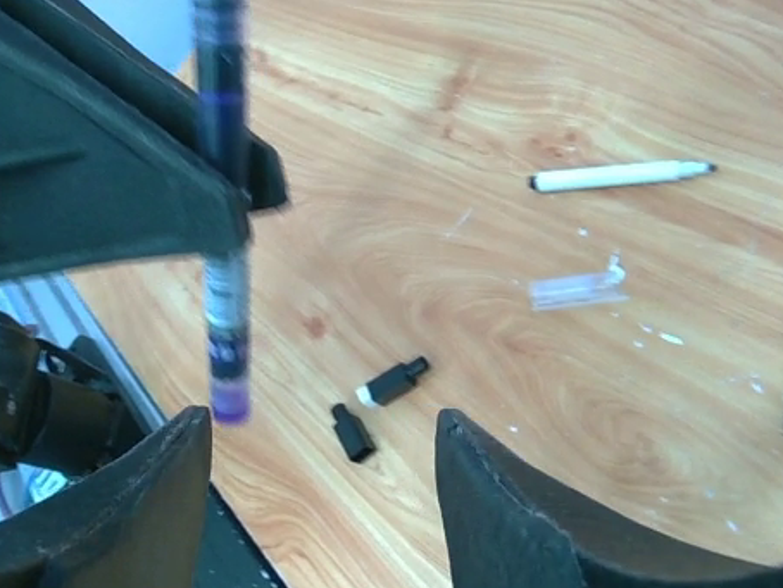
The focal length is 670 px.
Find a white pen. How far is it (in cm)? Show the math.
Location: (664, 169)
Edges: (530, 183), (715, 166)
Size in pixels = √((715 − 530)² + (183 − 166)²) = 186 px
Physical size ≈ 8.3 cm
Distance from the camera = focal length × physical size ÷ size in pixels = 670 × 8.3 ÷ 186 = 29.9 cm
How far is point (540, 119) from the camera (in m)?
0.366
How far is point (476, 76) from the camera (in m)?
0.405
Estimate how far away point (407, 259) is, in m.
0.386
